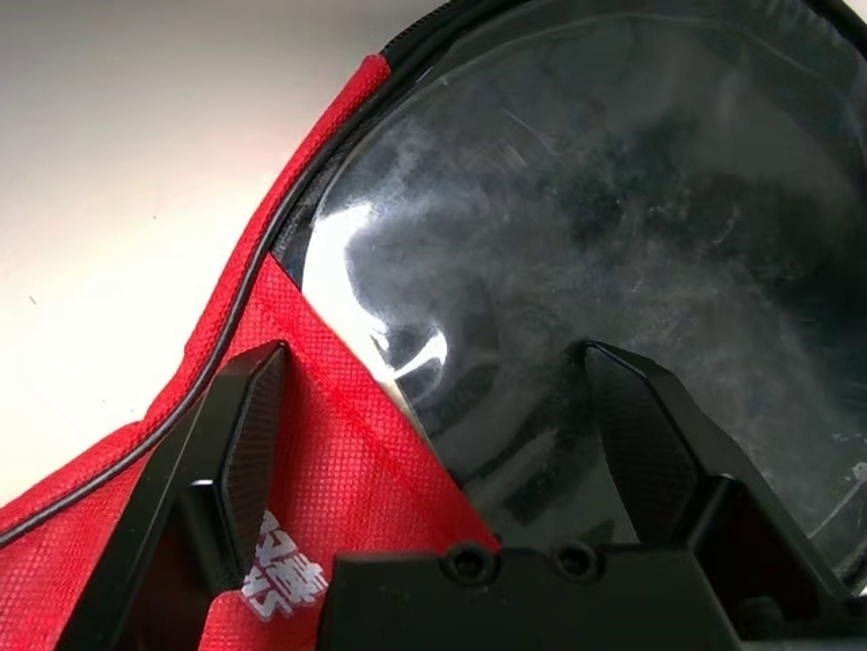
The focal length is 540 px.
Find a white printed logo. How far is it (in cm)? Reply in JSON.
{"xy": [281, 582], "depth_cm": 12.7}
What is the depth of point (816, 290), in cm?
14.4
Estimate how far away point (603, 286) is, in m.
0.140
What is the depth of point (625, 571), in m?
0.062
